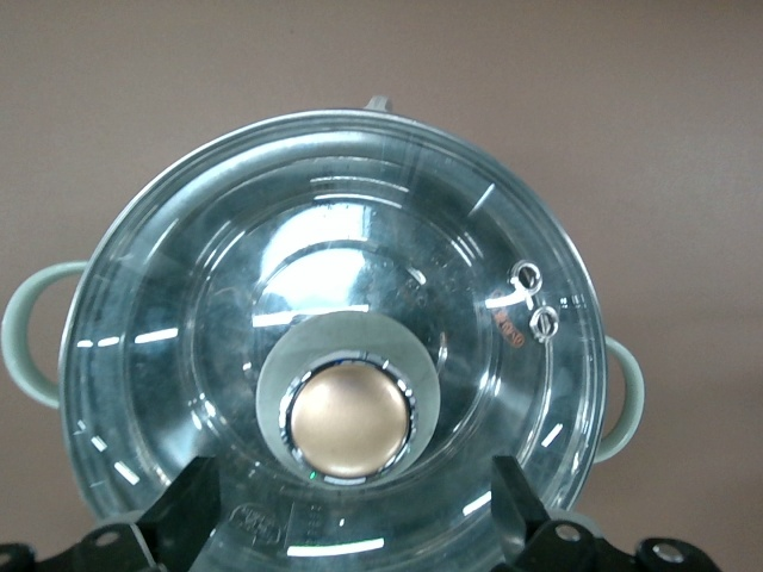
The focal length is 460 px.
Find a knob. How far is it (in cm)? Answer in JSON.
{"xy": [349, 421], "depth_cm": 14.7}
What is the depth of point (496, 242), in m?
0.229
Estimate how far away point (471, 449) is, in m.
0.255
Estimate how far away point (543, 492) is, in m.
0.221
